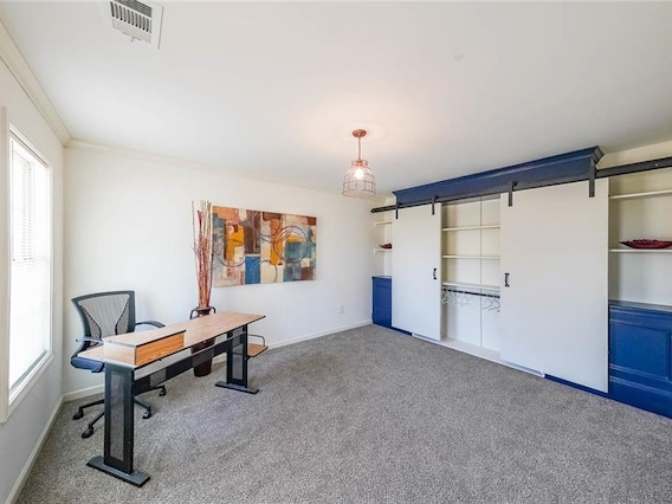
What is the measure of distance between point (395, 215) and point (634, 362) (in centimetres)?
323

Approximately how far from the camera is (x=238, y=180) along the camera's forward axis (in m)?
3.77

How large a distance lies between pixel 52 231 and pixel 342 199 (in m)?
3.54

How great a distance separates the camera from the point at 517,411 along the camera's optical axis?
2.47 m

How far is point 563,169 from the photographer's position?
300 centimetres

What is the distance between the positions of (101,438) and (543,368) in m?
4.05

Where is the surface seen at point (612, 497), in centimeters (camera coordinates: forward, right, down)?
(160, 154, 137)

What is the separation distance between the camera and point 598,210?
9.04 ft

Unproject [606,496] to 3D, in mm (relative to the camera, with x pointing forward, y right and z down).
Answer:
(1606, 1514, 1366)

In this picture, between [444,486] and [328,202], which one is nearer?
[444,486]

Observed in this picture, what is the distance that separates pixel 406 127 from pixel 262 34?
52.6 inches

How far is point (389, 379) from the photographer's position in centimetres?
311

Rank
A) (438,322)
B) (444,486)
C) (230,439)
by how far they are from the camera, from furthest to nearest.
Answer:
(438,322) > (230,439) > (444,486)

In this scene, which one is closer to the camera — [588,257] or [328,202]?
[588,257]

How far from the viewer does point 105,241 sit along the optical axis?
2.90 meters

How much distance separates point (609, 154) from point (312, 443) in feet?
12.7

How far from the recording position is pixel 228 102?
202cm

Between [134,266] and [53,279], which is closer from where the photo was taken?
[53,279]

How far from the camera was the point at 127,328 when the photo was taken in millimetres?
2775

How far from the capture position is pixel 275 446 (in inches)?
81.3

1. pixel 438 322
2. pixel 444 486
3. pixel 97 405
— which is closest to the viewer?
pixel 444 486

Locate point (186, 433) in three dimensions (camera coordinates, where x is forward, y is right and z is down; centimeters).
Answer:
(221, -111, 136)

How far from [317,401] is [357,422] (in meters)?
0.47
